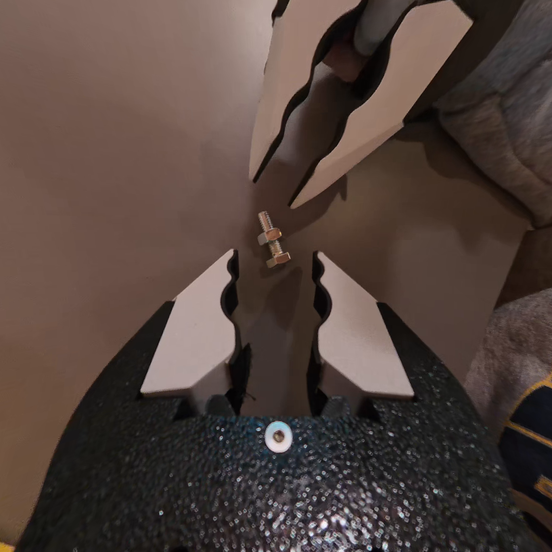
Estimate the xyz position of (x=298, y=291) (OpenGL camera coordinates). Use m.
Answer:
(0.016, -0.011, -0.166)

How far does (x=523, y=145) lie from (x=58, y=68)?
0.333 metres

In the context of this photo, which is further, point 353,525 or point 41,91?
point 41,91

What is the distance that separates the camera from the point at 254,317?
15.9 centimetres

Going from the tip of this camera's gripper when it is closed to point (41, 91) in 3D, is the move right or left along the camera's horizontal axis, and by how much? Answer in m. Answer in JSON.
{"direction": "left", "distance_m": 0.155}

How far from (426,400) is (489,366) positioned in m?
0.203

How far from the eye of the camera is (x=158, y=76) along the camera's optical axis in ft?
0.542

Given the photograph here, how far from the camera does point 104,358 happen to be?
0.143m

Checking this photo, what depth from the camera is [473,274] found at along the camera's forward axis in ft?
0.616

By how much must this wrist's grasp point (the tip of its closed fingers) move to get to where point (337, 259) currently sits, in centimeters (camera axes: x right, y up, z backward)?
(4.6, -0.3, -2.0)

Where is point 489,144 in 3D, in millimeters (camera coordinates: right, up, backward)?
(166, 102, -180)

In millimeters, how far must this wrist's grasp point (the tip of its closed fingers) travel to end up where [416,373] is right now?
104

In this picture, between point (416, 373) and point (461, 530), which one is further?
point (416, 373)

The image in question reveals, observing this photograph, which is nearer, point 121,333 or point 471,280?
point 121,333

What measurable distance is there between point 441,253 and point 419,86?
4.96 inches

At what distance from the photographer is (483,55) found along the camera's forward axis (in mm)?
99

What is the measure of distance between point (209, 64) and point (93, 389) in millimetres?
217

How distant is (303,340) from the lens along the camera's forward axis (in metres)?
0.163

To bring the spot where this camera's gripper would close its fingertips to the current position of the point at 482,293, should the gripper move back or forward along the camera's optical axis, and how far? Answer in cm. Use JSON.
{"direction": "forward", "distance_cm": 3.5}

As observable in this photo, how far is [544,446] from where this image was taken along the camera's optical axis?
14.4cm

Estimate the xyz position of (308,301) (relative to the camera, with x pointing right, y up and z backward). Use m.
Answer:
(0.024, -0.018, -0.166)

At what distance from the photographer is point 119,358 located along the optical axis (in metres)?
0.070

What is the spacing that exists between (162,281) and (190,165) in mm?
84

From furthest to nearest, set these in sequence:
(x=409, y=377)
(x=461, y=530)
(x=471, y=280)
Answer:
(x=471, y=280)
(x=409, y=377)
(x=461, y=530)

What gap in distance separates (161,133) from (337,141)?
12.5 centimetres

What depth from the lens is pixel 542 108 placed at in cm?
15.6

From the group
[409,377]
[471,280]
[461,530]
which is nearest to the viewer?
[461,530]
